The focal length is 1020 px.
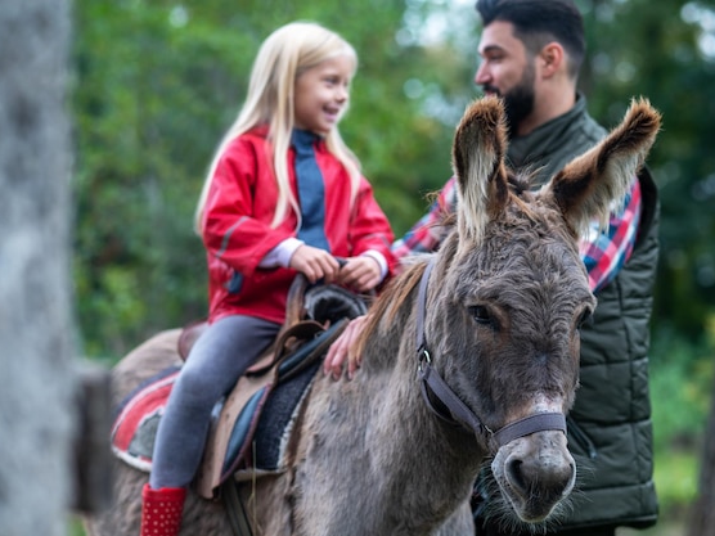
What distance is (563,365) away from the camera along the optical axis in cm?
285

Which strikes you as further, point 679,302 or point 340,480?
point 679,302

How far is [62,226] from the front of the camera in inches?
61.1

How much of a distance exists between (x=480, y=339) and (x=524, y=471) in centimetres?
39

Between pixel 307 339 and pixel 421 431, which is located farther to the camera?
pixel 307 339

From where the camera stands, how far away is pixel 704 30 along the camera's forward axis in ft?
66.0

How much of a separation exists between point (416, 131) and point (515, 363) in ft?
40.0

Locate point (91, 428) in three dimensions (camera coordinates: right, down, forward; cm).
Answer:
(-44, 27, 170)

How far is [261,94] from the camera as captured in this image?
4.32m

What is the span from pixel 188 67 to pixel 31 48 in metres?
10.4

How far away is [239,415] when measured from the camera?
146 inches

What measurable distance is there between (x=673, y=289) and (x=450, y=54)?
748 cm

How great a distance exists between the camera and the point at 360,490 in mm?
3281

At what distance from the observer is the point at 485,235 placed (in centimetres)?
302

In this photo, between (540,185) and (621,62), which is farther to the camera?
(621,62)

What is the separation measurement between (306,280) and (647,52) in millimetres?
18102

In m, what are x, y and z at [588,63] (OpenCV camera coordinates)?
(4.14, -3.66, 18.19)

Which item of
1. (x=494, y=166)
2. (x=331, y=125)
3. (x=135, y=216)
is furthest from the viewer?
(x=135, y=216)

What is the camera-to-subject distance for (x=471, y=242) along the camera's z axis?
3043 mm

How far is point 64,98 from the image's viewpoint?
1565 mm

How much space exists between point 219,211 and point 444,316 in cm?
122

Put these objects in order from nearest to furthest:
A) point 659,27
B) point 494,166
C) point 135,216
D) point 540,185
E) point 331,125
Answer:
point 494,166 < point 540,185 < point 331,125 < point 135,216 < point 659,27

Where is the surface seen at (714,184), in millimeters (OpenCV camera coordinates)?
(6647, -1557, 18879)
